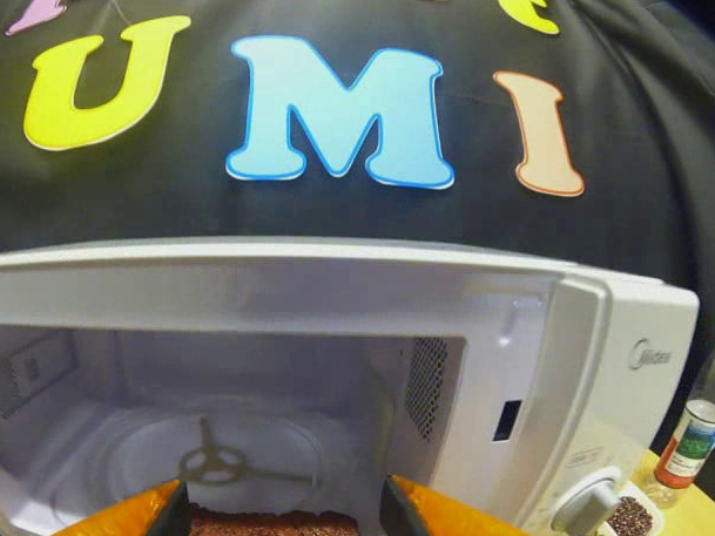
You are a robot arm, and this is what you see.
Which sits closer to the camera, the microwave at pixel (275, 392) or the spot at pixel (103, 305), in this frame?
the spot at pixel (103, 305)
distance from the microwave at pixel (275, 392) to the turntable at pixel (216, 468)?
5.0 inches
which is nearer, the turntable at pixel (216, 468) or the spot at pixel (174, 321)
the spot at pixel (174, 321)
